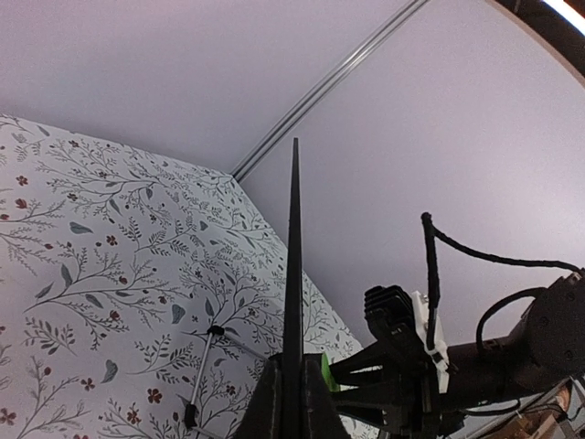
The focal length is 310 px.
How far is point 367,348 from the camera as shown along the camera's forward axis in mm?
240

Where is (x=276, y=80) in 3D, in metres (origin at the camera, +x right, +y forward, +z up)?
(-0.032, 0.703, 0.323)

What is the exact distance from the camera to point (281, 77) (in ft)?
2.29

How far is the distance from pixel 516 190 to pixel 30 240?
0.90 meters

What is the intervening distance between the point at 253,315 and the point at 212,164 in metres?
0.47

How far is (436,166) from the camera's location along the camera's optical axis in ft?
2.31

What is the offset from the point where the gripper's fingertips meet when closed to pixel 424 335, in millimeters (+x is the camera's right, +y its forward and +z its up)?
(81, 74, -21)

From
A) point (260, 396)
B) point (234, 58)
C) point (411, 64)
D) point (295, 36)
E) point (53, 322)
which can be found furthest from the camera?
point (411, 64)

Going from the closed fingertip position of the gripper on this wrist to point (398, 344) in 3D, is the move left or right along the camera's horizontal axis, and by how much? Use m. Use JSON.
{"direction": "right", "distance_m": 0.067}

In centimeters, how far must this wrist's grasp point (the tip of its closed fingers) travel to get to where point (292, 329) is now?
1.5

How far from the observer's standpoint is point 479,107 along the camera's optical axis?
2.166ft

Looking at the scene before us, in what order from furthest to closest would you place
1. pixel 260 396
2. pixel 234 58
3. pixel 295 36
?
pixel 295 36, pixel 234 58, pixel 260 396

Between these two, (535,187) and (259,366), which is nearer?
(259,366)

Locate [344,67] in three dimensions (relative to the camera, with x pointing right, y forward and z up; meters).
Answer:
(0.152, 0.797, 0.414)

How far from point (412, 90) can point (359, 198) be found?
1.065 ft

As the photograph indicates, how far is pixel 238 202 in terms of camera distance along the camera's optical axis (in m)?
0.76

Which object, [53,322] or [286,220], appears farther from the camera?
[286,220]

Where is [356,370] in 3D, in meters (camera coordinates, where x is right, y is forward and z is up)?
(0.058, 0.241, -0.134)

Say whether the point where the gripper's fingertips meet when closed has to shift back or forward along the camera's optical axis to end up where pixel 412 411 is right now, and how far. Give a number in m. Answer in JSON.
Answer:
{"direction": "forward", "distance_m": 0.097}

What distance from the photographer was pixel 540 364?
126 millimetres

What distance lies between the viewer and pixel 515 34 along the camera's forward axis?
609mm

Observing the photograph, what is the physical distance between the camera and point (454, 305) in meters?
0.66

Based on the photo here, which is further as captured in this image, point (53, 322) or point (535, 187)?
point (535, 187)

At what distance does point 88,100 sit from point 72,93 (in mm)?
33

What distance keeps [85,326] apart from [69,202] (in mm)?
171

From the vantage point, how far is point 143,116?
530mm

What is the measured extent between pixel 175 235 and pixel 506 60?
89.7 centimetres
